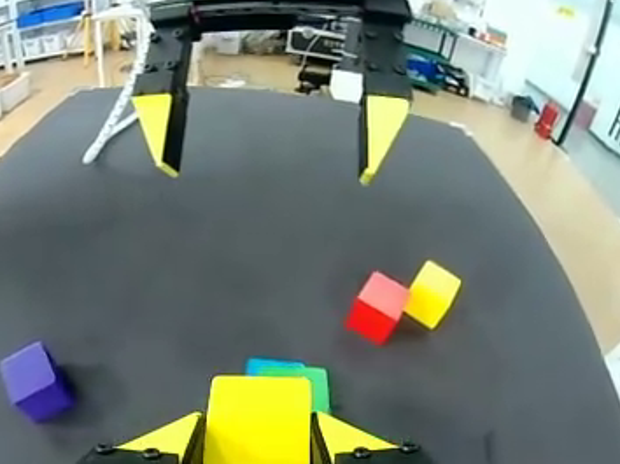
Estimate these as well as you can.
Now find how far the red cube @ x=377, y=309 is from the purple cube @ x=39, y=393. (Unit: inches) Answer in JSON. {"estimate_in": 8.0}
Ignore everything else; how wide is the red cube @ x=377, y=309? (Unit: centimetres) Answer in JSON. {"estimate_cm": 3.0}
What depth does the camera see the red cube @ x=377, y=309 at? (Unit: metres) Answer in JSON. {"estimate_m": 0.225}
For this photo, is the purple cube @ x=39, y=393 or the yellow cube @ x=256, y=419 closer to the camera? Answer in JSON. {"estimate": "yellow cube"}
